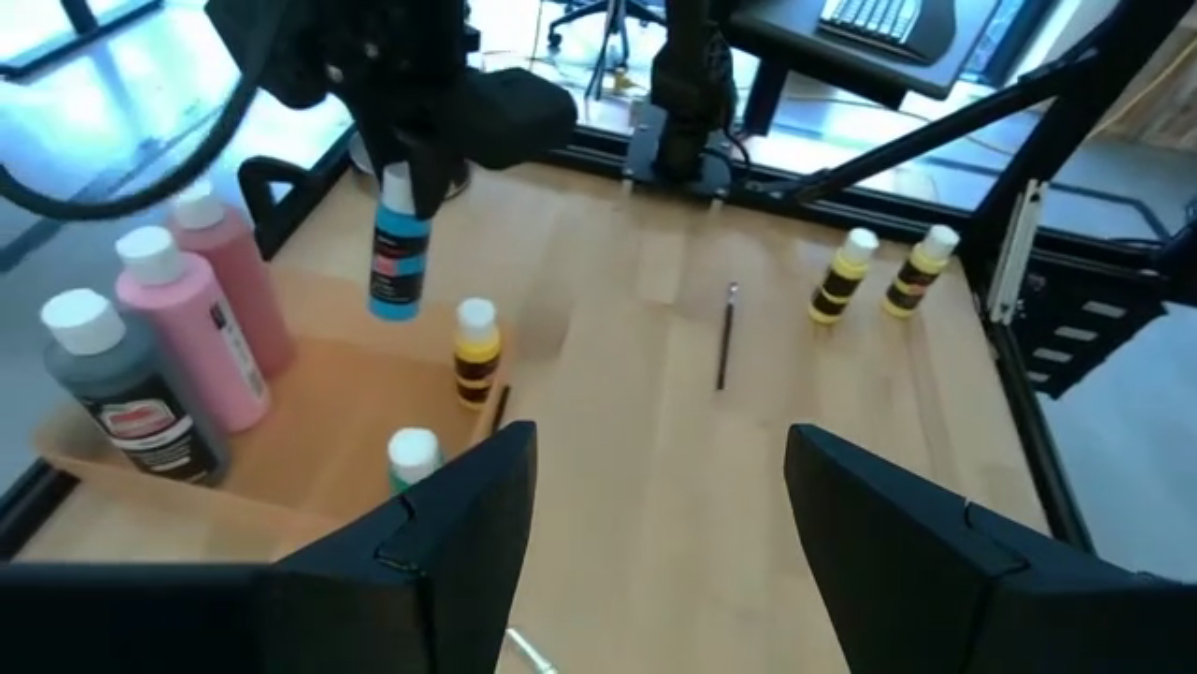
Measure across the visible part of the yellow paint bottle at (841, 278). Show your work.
Real span ≈ 9.9 cm
Edge pixels: (818, 320), (869, 231)
Span in pixels = √((869 − 818)² + (320 − 231)²) = 103 px
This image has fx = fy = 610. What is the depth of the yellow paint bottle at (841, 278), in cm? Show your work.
Distance from the camera = focal length × real span / span in pixels = 610 × 9.9 / 103 = 58.6 cm
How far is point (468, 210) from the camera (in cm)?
65.1
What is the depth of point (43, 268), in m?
1.558
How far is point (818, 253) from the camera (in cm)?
68.5
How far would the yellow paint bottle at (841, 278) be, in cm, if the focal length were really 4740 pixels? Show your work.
Distance from the camera = focal length × real span / span in pixels = 4740 × 9.9 / 103 = 455.6 cm
